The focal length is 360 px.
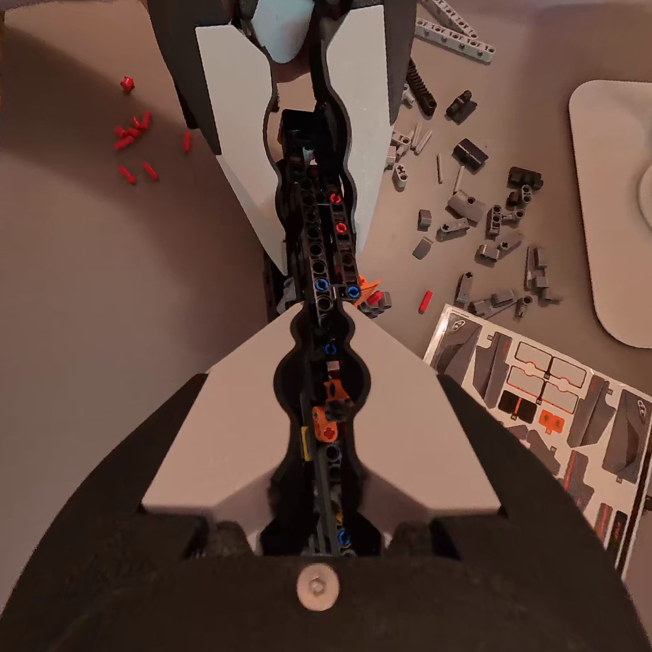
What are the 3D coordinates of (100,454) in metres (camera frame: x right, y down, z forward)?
(-0.144, 0.083, 0.225)

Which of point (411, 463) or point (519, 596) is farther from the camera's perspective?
point (411, 463)

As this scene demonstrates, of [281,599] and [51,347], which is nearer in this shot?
[281,599]

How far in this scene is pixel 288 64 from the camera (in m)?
0.178

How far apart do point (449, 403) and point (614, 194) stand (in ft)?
0.996

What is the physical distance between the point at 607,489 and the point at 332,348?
0.709 ft

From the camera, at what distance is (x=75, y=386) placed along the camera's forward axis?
23.5 cm

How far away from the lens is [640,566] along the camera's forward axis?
22.1 cm

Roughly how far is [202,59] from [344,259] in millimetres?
91

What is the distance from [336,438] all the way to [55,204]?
274mm

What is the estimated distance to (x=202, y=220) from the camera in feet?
0.883

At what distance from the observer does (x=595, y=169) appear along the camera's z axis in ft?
0.951

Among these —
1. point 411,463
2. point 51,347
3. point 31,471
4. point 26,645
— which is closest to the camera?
point 26,645

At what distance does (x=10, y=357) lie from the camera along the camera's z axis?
0.779 feet

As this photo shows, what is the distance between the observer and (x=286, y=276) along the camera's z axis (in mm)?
190

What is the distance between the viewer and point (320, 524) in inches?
5.65

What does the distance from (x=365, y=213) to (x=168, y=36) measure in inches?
3.97

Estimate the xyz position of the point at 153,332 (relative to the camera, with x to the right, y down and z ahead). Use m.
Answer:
(-0.119, 0.006, 0.247)

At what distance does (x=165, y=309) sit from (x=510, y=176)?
0.914 ft

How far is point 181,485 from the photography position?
0.214 ft

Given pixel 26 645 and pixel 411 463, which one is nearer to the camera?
pixel 26 645

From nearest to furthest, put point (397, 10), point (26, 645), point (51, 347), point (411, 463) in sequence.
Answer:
point (26, 645) → point (411, 463) → point (397, 10) → point (51, 347)

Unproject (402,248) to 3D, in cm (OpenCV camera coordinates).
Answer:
(5.7, -5.6, 27.0)
